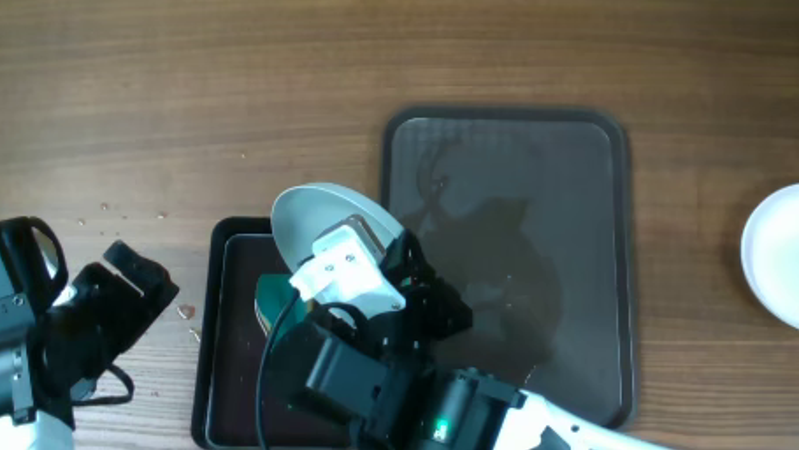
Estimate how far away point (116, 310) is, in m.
0.654
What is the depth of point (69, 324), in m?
0.589
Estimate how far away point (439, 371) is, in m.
0.528
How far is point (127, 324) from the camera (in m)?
0.656
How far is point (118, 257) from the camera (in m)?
0.673
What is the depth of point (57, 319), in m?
0.585
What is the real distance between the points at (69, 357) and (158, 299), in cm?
15.0
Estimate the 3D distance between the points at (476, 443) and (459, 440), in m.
0.012
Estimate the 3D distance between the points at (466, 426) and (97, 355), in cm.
30.3
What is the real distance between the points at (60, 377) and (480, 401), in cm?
26.3
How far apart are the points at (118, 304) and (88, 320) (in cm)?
4.1
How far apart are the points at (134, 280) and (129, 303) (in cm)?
2.6
